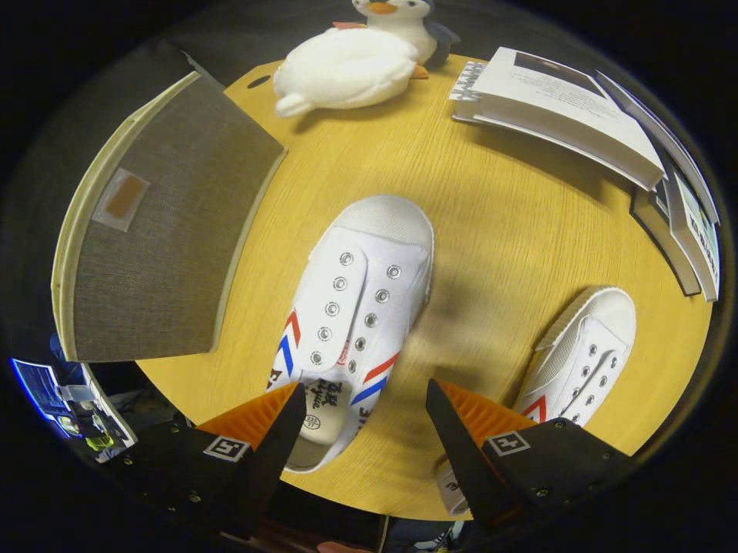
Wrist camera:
What is the Euclidean distance between the desk at (512, 223) and the closed storage box at (165, 239) in centimeters?
Answer: About 28.3 cm
camera to the closed storage box at (165, 239) distance pls
[centimeters]
Answer: About 14.4 cm
Kindly provide the distance between the table at (480, 230) and the spot at (467, 244). [centimeters]
Answer: About 2.0 cm
closest to cam between the spot at (163, 369) and the desk at (512, 223)?
Answer: The desk at (512, 223)
Which is the far one, the spot at (335, 425) or the table at (480, 230)?
Answer: The table at (480, 230)
Give me the range from the camera to the spot at (394, 407). [centimeters]
Answer: About 18.7 cm
distance from camera to the spot at (467, 244) in centimeters?
Answer: About 19.6 cm
Give me the direct distance from the spot at (223, 134) to the spot at (553, 375). [centimeters]
Answer: About 32.2 cm
